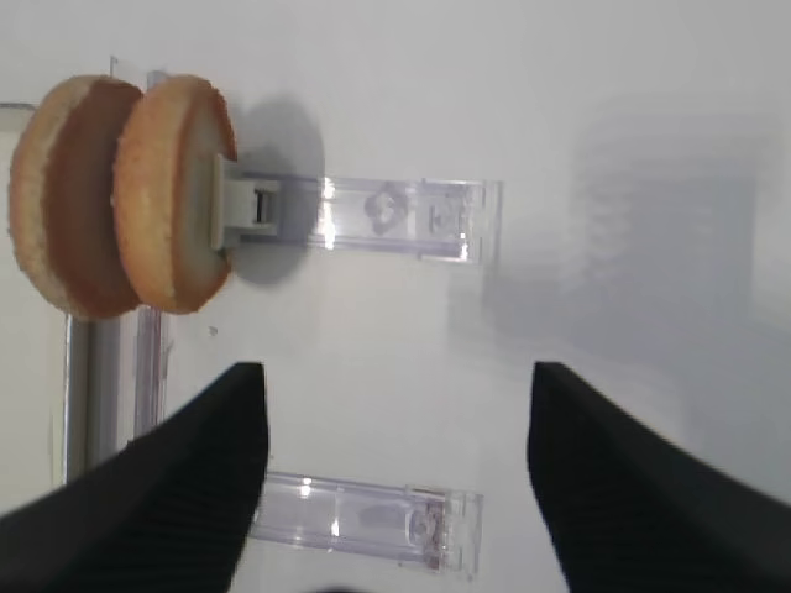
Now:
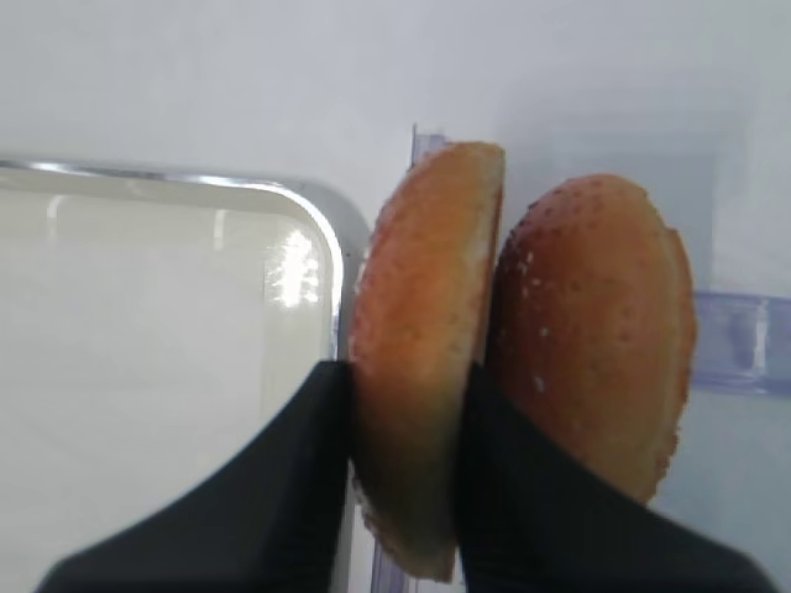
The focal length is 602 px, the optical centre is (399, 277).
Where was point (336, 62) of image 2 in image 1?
[92, 23]
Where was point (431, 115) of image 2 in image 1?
[159, 59]
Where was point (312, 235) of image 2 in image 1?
hidden
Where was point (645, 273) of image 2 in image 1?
[154, 124]
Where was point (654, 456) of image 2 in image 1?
[162, 238]
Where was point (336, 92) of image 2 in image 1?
[93, 45]
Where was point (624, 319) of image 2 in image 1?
[137, 151]
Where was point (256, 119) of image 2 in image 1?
[40, 67]
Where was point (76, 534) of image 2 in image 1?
out of view
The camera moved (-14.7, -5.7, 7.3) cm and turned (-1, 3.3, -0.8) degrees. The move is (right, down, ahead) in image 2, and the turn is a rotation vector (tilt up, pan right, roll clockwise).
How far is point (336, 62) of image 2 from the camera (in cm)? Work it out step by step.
In image 1: (92, 23)
Lens distortion: small
Corrected for the turn = (92, 23) rotated by (1, -3.3, 0.8) degrees = (48, -3)
Shift in x = 48 - 336 = -288 px
Pixels from centre = 48 - 399 = -351 px
Depth = (focal length * move right - pixels from centre * move ahead) / shift = (602 * (-14.7) - (-351) * 7.3) / (-288) = (-8849.4 - (-2562.3)) / (-288) = -6287.1 / (-288) = 21.8 cm
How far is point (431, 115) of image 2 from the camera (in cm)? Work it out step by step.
In image 1: (159, 59)
Lens distortion: small
Corrected for the turn = (159, 59) rotated by (1, -3.3, 0.8) degrees = (119, 38)
Shift in x = 119 - 431 = -312 px
Pixels from centre = 119 - 399 = -280 px
Depth = (focal length * move right - pixels from centre * move ahead) / shift = (602 * (-14.7) - (-280) * 7.3) / (-312) = (-8849.4 - (-2044)) / (-312) = -6805.4 / (-312) = 21.8 cm
